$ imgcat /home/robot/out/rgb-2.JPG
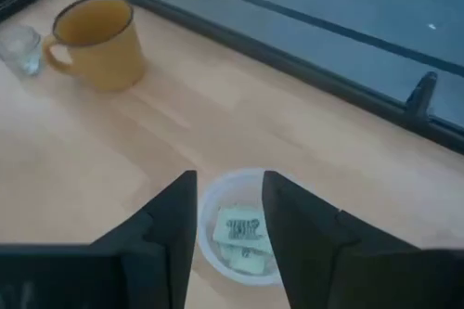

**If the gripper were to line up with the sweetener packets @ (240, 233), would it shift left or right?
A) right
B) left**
A)

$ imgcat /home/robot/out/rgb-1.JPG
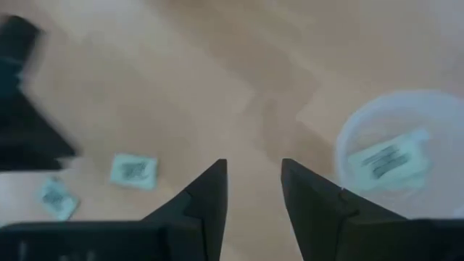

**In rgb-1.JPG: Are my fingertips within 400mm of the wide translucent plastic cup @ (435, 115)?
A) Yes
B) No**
A)

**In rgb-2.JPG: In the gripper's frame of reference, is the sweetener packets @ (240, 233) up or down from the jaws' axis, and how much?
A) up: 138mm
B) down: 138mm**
B)

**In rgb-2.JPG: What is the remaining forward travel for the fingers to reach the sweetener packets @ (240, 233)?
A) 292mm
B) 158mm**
B)

